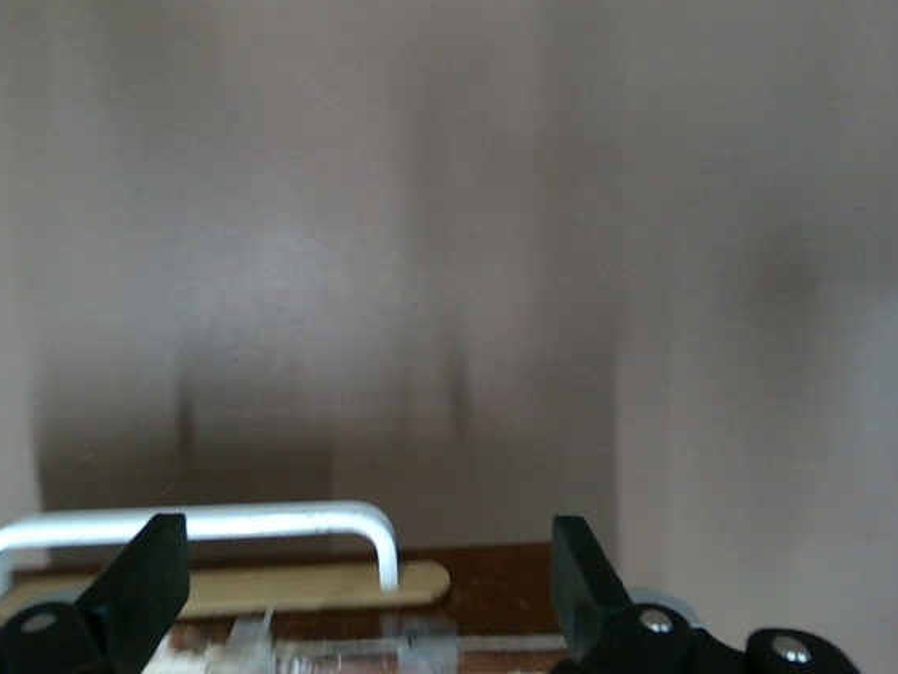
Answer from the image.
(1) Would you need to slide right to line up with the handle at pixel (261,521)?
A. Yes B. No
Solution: B.
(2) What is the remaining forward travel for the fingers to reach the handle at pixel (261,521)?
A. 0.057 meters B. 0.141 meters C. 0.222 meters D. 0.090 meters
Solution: D.
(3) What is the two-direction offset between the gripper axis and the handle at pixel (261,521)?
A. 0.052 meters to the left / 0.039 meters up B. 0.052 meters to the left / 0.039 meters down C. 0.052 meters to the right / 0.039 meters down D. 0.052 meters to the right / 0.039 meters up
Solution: B.
